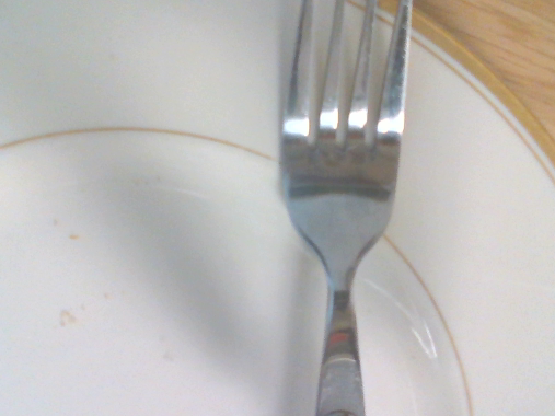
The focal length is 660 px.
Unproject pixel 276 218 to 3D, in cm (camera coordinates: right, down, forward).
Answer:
(0.0, 0.3, 16.3)

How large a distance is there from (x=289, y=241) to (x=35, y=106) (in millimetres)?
67

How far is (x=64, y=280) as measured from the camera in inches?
6.13

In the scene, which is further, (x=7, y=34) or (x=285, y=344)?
(x=285, y=344)

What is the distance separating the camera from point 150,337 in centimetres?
16.1

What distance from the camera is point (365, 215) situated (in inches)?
6.18

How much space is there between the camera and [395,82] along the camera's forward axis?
15.2cm

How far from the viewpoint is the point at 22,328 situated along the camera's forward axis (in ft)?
0.509

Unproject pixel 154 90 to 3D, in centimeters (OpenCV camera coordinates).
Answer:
(-2.7, -2.6, 14.7)

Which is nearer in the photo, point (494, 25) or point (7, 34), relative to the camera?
point (7, 34)

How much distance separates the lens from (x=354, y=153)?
0.155 m

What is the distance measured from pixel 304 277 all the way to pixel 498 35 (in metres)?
0.080

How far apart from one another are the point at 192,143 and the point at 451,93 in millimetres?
62

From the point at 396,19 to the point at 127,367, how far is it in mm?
103

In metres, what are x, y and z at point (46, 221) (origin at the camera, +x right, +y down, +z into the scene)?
(-0.054, 0.003, 0.153)

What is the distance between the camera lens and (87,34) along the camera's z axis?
140 millimetres

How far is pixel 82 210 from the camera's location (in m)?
0.154

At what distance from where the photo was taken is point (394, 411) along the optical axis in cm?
17.7

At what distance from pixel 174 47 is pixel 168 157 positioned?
0.025 m
